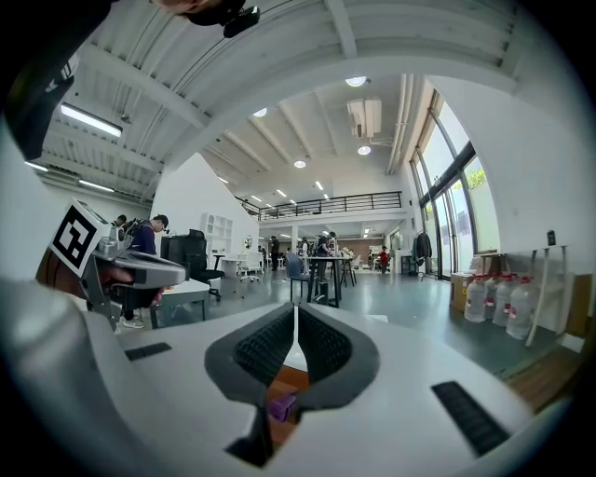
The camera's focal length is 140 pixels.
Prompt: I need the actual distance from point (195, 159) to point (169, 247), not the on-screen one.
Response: around 2.63 meters

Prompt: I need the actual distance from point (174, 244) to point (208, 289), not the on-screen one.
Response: around 1.78 meters

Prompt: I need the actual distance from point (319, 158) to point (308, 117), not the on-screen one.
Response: around 2.58 meters

